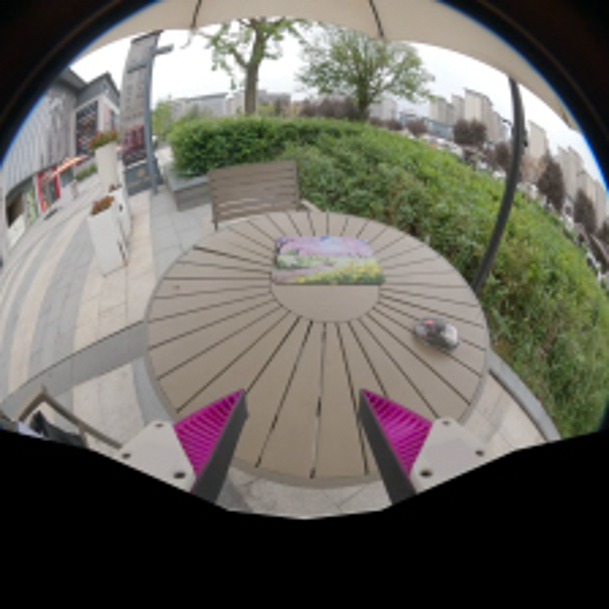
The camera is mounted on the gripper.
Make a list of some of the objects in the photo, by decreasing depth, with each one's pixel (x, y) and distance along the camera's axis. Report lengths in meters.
1. white planter: [123, 207], 2.218 m
2. brown wooden bench: [259, 188], 1.189 m
3. colorful floral mouse pad: [300, 259], 0.612 m
4. computer mouse: [436, 333], 0.412 m

